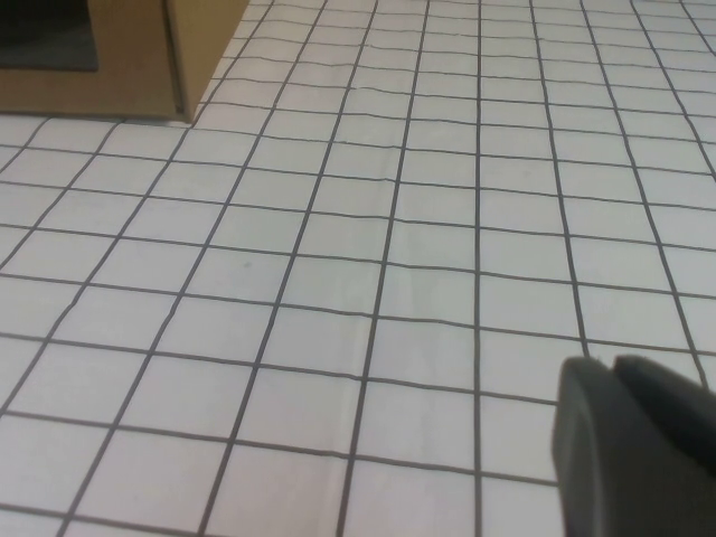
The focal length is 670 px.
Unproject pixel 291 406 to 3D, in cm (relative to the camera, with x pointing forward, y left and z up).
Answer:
(28.1, 2.4, -5.4)

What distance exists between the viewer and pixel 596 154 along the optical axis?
43.4 cm

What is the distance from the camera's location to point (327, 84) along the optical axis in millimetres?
507

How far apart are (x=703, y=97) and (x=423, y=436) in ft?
1.226

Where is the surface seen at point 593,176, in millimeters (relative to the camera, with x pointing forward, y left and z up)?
(414, -149, 61)

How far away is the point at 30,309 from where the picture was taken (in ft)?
1.062

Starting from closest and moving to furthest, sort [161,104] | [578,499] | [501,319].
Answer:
1. [578,499]
2. [501,319]
3. [161,104]

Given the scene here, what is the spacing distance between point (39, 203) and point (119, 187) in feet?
0.144

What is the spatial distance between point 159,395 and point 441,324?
0.426 feet

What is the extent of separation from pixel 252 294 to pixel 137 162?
148 mm

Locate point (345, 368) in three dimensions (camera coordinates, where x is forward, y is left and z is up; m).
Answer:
(0.296, 0.002, -0.041)

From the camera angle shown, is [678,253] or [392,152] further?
[392,152]

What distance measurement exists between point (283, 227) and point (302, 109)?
0.457 ft

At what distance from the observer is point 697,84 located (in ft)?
1.679

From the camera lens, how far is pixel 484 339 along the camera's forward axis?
0.310 m

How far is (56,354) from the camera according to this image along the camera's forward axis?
0.302m

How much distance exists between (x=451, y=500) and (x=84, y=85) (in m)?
0.355

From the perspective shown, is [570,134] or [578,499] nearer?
[578,499]

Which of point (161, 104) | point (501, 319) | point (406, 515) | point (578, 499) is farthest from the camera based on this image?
point (161, 104)

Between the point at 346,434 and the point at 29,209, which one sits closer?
the point at 346,434

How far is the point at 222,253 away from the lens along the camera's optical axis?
14.03 inches

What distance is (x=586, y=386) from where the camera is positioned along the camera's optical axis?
10.2cm

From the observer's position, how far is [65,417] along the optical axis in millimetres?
276
